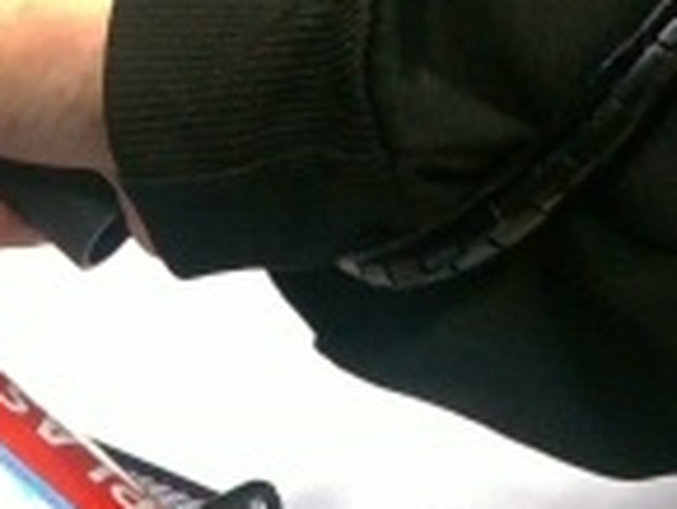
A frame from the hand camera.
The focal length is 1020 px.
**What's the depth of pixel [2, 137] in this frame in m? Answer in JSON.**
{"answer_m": 0.211}

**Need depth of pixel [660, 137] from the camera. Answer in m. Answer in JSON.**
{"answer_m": 0.199}

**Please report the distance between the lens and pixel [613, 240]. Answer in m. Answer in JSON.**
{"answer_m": 0.208}

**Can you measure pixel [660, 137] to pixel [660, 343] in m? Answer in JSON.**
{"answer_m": 0.042}

